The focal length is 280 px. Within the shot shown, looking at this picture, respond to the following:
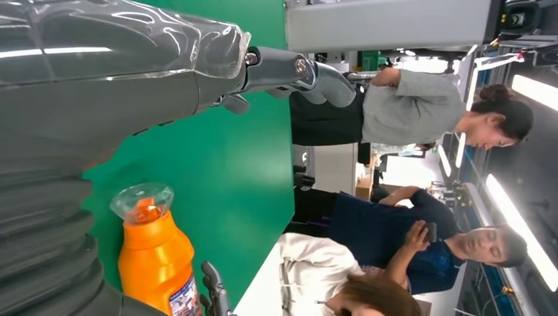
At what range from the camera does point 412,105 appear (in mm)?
1061

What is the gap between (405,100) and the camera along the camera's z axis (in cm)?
106.5

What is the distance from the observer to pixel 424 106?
3.446 ft

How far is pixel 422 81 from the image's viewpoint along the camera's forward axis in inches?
40.00

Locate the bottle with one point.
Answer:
(154, 260)

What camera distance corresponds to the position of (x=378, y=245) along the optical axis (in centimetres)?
132.3

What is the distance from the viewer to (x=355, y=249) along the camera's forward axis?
1354 millimetres
